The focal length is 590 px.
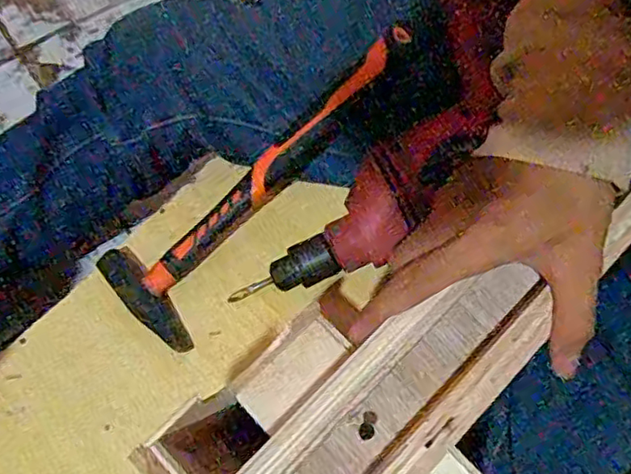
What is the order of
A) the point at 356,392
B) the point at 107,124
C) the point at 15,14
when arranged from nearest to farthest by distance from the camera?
the point at 356,392 → the point at 107,124 → the point at 15,14

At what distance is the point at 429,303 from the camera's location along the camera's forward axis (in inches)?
11.94

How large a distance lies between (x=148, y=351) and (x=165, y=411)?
0.044m

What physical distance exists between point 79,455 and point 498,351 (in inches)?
11.43

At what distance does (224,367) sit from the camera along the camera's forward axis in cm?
42.8

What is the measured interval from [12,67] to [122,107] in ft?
0.978

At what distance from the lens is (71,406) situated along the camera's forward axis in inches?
16.41

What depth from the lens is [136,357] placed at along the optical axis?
424 mm

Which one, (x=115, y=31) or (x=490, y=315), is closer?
(x=490, y=315)

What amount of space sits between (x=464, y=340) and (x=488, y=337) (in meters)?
0.014

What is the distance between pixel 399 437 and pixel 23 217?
36.3cm

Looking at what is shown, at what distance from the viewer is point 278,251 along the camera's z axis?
0.458m

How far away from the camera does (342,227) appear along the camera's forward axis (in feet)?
1.414

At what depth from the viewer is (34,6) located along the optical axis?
0.722 meters

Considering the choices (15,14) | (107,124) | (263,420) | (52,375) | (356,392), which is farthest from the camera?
(15,14)

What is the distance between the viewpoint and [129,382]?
420mm

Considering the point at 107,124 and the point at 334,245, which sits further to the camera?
the point at 107,124

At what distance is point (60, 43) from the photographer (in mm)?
703

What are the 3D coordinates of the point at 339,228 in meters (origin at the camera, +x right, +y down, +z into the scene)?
(0.018, -0.006, 0.433)

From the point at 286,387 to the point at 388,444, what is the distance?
2.59 inches

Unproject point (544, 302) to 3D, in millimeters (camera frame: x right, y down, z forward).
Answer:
(118, 34, 308)

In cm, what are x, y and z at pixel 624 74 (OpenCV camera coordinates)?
(14.9, -7.9, 28.8)

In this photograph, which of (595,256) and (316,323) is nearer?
(595,256)
